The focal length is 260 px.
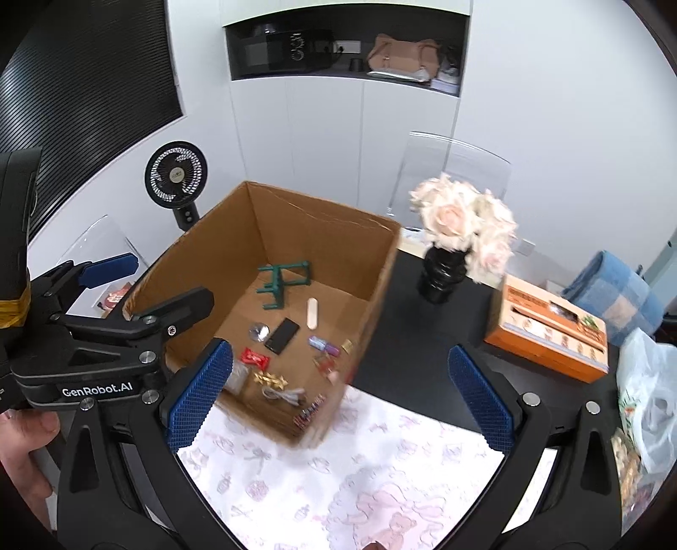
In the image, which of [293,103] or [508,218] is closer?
[508,218]

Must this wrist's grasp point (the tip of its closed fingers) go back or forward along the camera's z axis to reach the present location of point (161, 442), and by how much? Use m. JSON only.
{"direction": "back", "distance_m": 0.081}

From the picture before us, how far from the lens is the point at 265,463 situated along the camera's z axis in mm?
310

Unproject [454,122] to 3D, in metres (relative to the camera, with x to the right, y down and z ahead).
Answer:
(0.475, -0.605, 0.886)

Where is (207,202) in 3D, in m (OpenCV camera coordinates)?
(-0.814, -0.406, 1.426)

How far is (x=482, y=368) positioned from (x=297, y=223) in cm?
37.2

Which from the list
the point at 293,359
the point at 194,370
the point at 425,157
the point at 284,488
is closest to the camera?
the point at 194,370

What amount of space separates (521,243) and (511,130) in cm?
59.5

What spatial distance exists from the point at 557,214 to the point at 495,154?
17.45 inches

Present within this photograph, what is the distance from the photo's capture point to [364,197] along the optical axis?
140.2 cm

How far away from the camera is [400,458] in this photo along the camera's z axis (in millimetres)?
316

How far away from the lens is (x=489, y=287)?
0.52 m

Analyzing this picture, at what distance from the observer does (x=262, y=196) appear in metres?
0.40

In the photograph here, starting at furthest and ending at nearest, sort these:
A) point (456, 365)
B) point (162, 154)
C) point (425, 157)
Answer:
point (425, 157) > point (162, 154) > point (456, 365)

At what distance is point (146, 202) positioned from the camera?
112.0 centimetres

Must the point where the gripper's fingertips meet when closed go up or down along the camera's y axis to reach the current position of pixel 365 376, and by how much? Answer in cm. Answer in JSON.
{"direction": "down", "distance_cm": 14.4}

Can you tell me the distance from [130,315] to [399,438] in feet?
1.38

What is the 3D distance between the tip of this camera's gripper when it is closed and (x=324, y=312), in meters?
0.35

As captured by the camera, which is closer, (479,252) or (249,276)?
(479,252)

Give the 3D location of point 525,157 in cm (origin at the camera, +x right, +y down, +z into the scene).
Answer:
(81.4, -48.5, 85.4)

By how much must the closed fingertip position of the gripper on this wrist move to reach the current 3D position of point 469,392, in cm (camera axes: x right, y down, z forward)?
(5.4, 1.6, -3.8)

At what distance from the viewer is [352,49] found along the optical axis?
3.505ft

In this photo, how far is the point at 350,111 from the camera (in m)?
1.05

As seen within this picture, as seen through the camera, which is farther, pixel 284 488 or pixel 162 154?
pixel 162 154

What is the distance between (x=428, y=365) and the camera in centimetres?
41.7

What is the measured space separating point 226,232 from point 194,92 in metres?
1.24

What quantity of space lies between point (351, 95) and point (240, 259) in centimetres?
96.0
